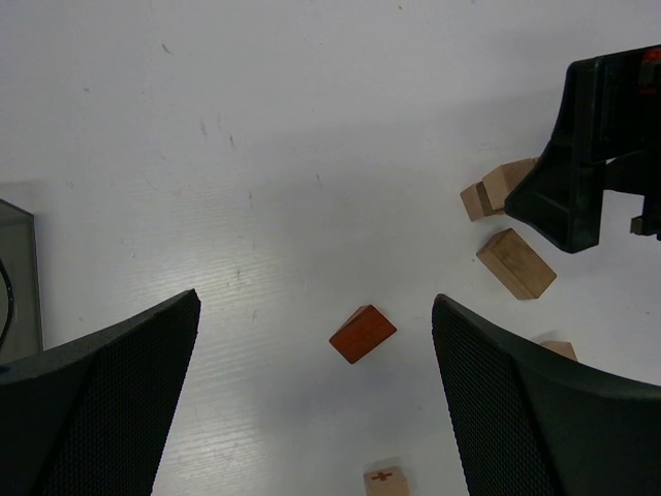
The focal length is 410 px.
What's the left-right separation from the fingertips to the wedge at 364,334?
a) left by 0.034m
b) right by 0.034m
b)
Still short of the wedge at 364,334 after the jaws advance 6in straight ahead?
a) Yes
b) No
b)
